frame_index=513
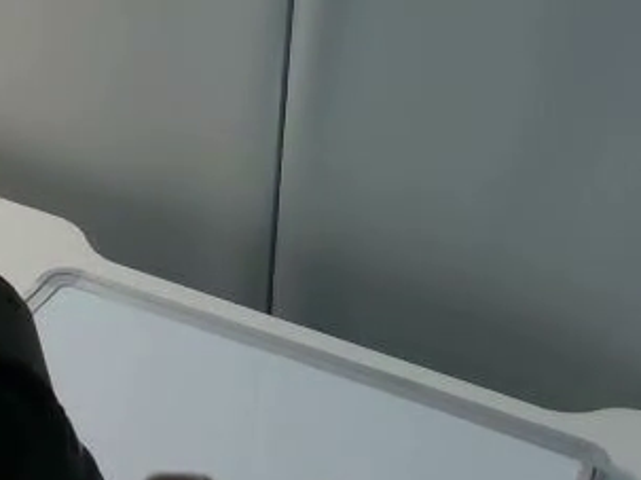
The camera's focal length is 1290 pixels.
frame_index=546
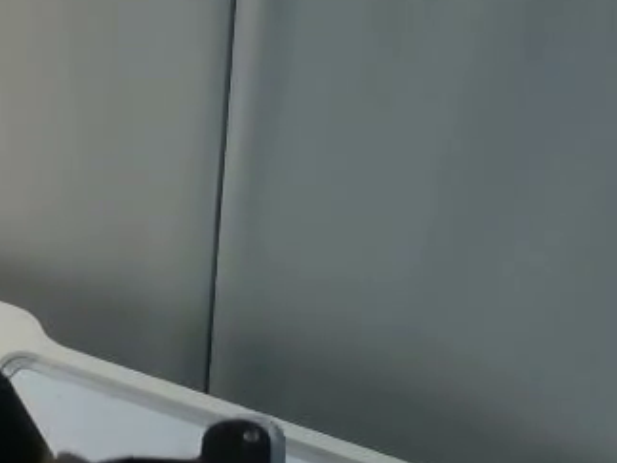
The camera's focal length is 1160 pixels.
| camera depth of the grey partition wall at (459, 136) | 0.762 m |
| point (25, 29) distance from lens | 0.858 m |
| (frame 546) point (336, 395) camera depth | 0.903 m |
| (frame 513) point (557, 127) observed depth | 0.784 m |
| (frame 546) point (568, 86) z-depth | 0.721 m |
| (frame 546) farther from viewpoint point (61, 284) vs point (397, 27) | Point (61, 284) |
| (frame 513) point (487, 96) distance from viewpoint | 0.793 m |
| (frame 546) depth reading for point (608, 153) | 0.731 m |
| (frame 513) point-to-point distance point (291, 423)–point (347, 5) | 0.260 m |
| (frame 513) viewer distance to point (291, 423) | 0.778 m |
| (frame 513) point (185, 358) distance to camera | 0.818 m |
